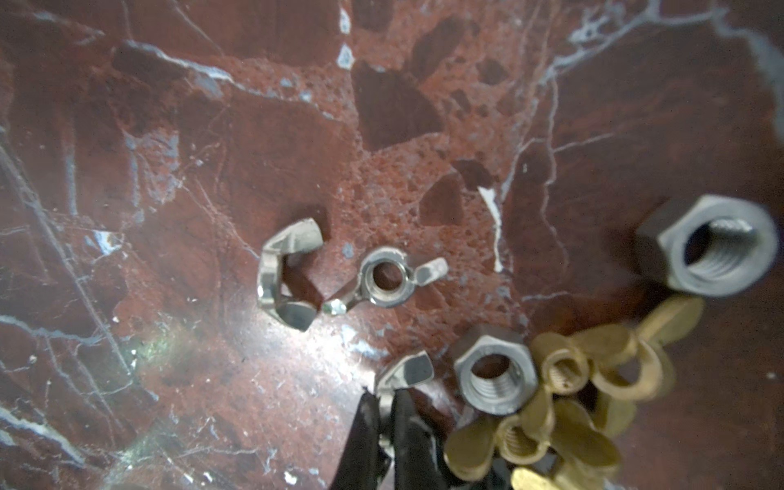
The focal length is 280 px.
In the frame, which way do you look from the silver nut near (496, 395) to find the marble: down or up?

up

Estimate the width of the silver nut: is it above 0.4 inches?

yes

